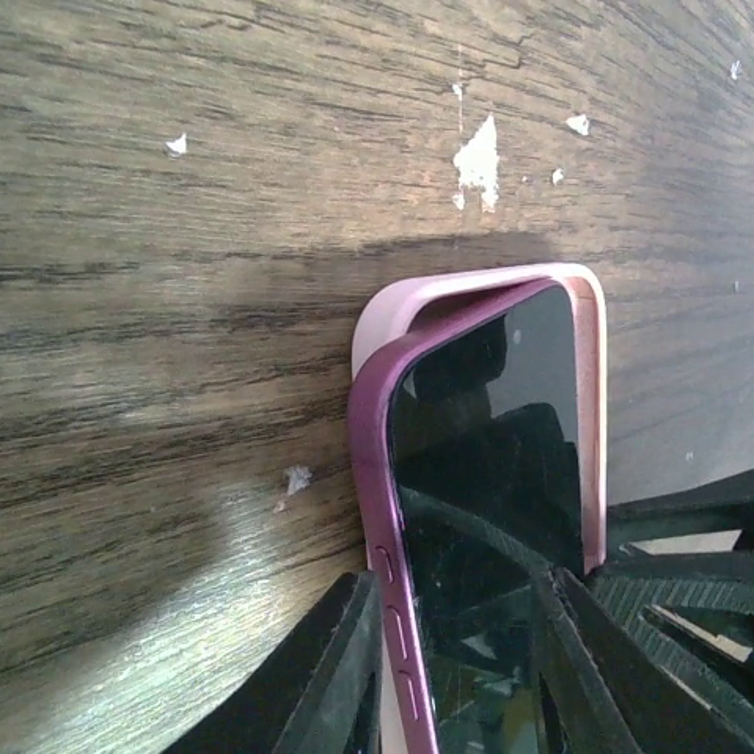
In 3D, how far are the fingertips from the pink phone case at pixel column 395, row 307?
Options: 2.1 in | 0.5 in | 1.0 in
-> 2.1 in
